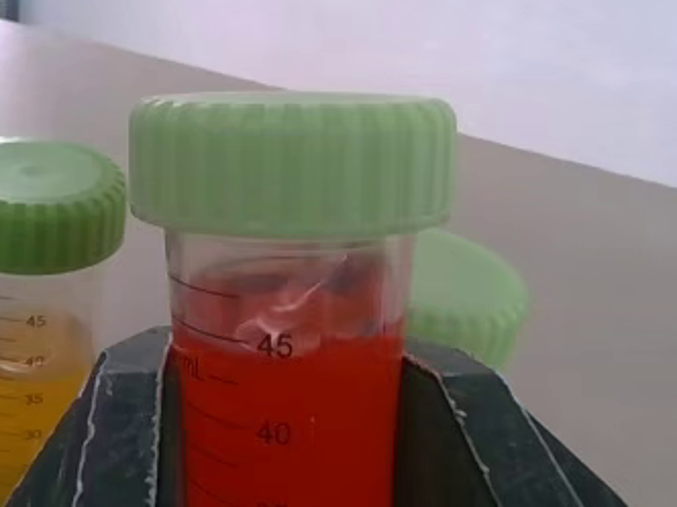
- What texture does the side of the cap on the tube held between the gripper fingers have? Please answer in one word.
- Ridged
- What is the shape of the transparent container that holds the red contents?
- The container is cylindrical.
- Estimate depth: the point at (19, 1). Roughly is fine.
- 93 centimetres
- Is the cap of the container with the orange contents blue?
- No, the cap of that container is green.
